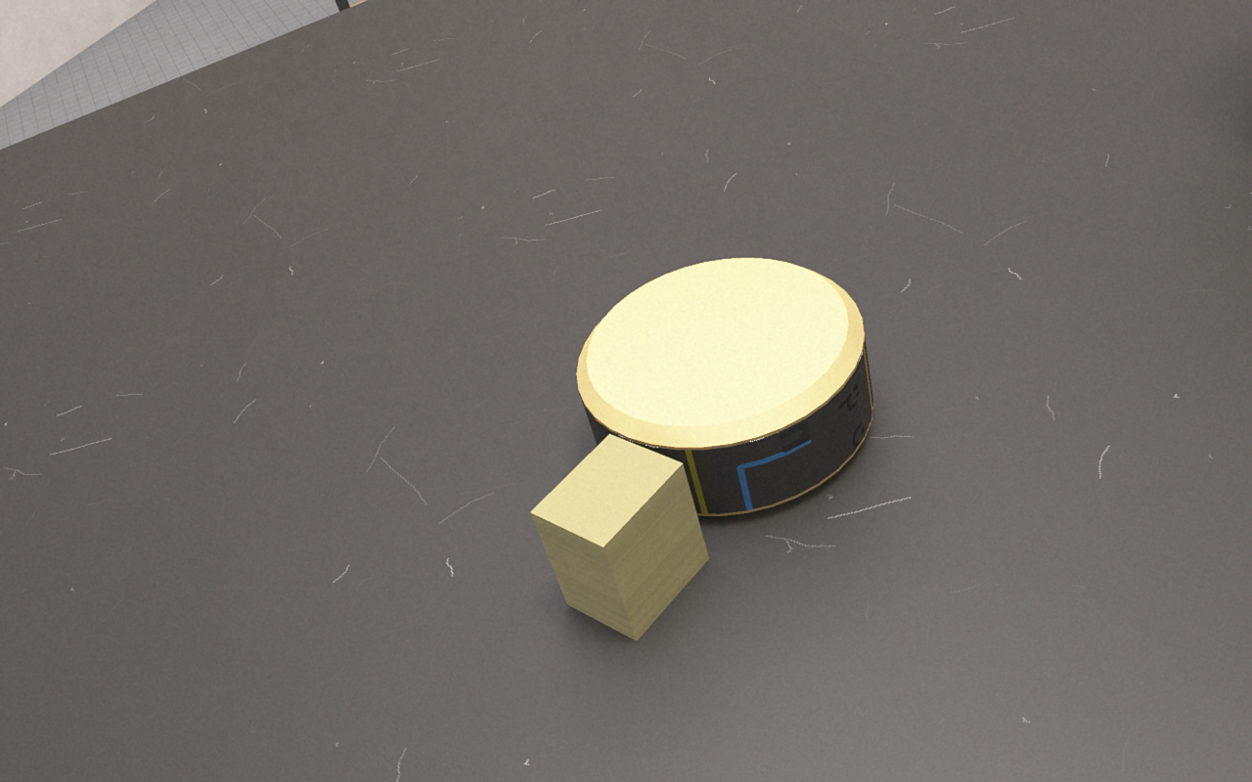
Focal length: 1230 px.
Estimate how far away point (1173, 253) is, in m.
0.394
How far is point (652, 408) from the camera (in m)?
0.340
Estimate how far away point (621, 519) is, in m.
0.307
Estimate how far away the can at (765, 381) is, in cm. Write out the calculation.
True size ≈ 8.1 cm
Edges: (585, 407), (868, 367)
Apparent size = √((868 − 585)² + (407 − 367)²) = 286 px
Distance = focal length × true size / apparent size = 1230 × 8.1 / 286 = 34.8 cm
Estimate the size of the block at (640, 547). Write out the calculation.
True size ≈ 4.5 cm
Edges: (563, 479), (684, 586)
Apparent size = √((684 − 563)² + (586 − 479)²) = 162 px
